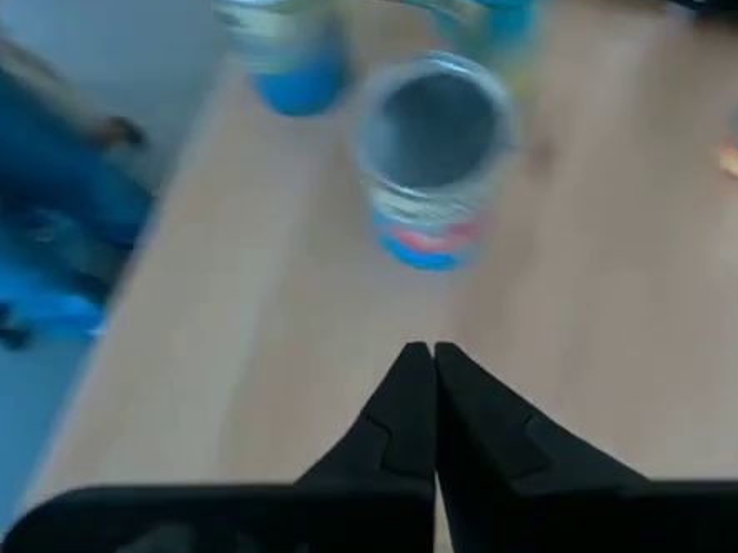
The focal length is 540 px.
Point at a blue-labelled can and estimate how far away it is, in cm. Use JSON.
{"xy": [279, 15], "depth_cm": 26.0}
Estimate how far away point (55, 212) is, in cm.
111.2
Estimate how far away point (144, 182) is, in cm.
141.5
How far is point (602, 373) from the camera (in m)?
0.419
